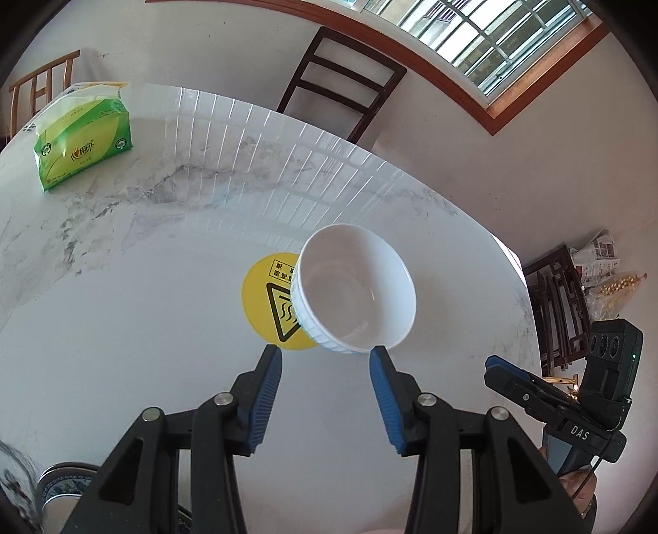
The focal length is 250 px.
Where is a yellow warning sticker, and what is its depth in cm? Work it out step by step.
Position in the image: (269, 304)
Opposite edges: (265, 256), (285, 349)
Size in pixels = sqrt((285 - 265)^2 + (349 - 256)^2) = 95 px
Actual size: about 9.1 cm
Depth = focal length * actual size / size in pixels = 250 * 9.1 / 95 = 23.9 cm
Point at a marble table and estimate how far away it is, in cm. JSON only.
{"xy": [123, 329], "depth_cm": 15.7}
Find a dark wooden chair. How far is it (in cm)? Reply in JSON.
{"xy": [333, 95], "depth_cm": 73.1}
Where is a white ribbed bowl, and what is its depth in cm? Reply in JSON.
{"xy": [354, 290], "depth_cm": 26.5}
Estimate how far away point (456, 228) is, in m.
0.462
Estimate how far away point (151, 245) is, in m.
0.193
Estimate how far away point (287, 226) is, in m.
0.270
